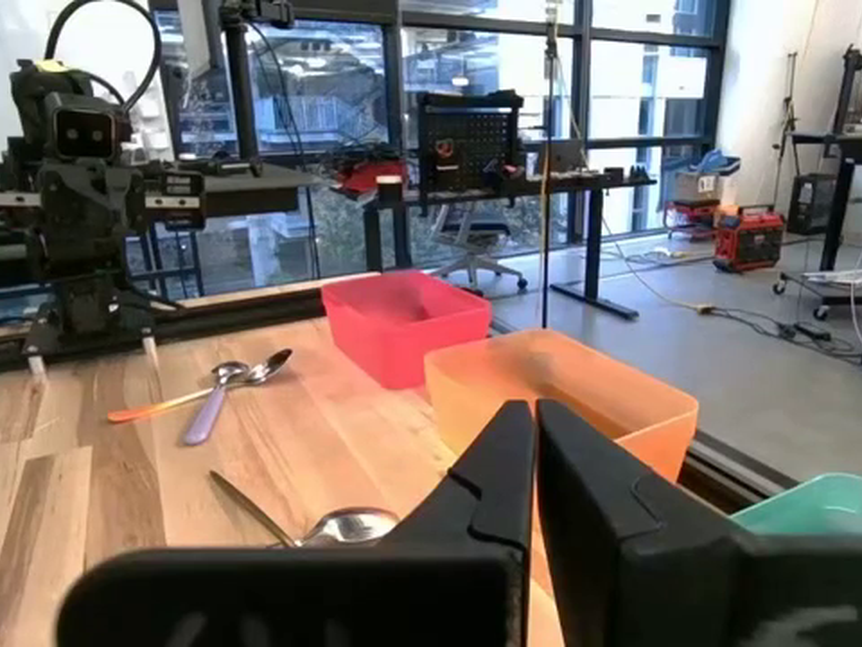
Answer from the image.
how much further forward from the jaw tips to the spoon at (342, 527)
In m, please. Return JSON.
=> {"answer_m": 0.204}
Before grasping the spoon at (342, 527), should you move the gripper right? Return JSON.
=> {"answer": false}
